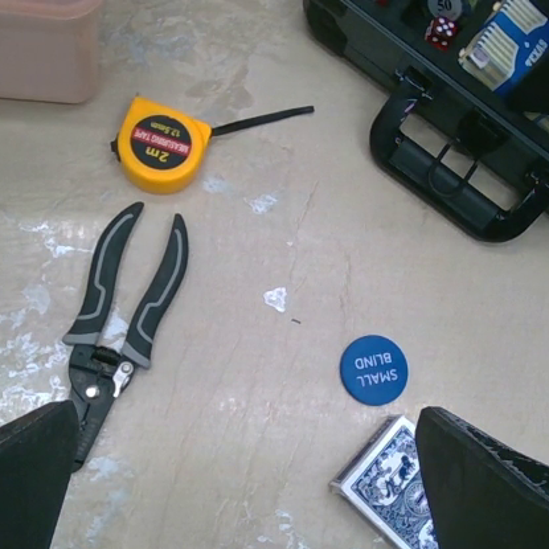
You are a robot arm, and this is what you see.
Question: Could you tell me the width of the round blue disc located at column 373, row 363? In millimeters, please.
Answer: It measures about 49 millimeters.

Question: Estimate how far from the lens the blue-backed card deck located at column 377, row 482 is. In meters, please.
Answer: I'd say 0.365 meters.

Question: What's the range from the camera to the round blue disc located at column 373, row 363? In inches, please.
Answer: That's 15.6 inches.

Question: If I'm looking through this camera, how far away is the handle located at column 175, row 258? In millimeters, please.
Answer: 375 millimeters, roughly.

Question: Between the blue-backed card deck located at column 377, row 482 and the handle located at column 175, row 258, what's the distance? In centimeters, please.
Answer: Approximately 19.5 centimeters.

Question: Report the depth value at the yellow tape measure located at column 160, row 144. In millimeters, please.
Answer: 379 millimeters from the camera.

